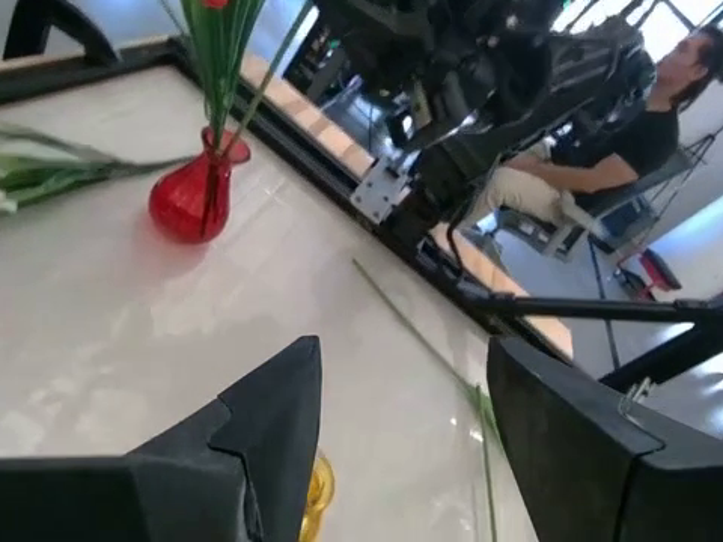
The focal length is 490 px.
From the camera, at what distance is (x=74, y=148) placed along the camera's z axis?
0.42 metres

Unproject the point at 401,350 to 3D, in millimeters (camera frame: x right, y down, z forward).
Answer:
(44, 88, 545)

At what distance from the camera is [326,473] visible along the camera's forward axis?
0.791 ft

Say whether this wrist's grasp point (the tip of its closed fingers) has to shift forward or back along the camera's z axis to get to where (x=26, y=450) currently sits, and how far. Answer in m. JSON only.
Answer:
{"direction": "forward", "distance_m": 0.168}

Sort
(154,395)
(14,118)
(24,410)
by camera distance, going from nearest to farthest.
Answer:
(24,410)
(154,395)
(14,118)

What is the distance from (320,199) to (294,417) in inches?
22.24

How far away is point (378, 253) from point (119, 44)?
38.7cm

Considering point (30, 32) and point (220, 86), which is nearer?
point (220, 86)

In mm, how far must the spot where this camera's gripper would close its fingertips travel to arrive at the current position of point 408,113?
286

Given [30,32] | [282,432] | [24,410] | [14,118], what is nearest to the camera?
[282,432]

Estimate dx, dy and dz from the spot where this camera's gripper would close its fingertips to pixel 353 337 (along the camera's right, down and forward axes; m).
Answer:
(-0.018, 0.050, 0.398)

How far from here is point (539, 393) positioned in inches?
3.18

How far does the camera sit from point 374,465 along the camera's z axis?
424 mm

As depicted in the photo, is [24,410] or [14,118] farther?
[14,118]

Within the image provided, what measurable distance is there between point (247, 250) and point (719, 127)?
509.4cm

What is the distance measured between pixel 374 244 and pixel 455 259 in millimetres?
151

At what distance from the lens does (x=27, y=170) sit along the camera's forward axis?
35.4 cm

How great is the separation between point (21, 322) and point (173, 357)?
0.10 meters

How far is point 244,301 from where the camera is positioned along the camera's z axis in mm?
449

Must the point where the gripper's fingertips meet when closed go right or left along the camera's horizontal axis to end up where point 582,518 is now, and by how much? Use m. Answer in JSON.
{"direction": "right", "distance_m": 0.022}

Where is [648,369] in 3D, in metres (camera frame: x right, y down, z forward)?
(0.383, 0.132, 0.646)

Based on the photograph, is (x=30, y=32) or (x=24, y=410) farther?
(x=30, y=32)

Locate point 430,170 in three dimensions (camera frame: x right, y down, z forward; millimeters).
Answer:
(84, -123, 602)

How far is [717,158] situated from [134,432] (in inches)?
209.48

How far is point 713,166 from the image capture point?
4.36m

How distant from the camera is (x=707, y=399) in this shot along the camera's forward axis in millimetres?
3540

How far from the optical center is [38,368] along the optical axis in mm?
308
